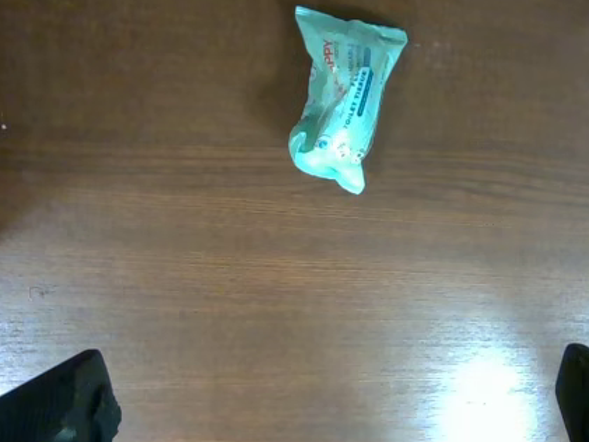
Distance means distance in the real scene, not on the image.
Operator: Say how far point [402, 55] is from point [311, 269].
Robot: Point [402, 55] and point [311, 269] sit about 187 mm from each other.
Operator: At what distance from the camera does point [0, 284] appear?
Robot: The estimated depth of point [0, 284] from the camera is 372 mm.
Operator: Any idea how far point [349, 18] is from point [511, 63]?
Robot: As the crow flies, point [349, 18] to point [511, 63] is 137 mm.
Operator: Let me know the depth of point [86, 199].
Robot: The distance from the camera to point [86, 199] is 361 mm.
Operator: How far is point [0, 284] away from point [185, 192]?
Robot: The estimated distance from point [185, 192] to point [0, 284] is 159 mm.
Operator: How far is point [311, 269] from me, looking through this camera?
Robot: The depth of point [311, 269] is 379 mm.
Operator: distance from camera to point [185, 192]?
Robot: From the viewpoint of this photo, point [185, 192] is 363 mm away.
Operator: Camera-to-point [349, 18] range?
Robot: The distance from the camera to point [349, 18] is 341 mm.
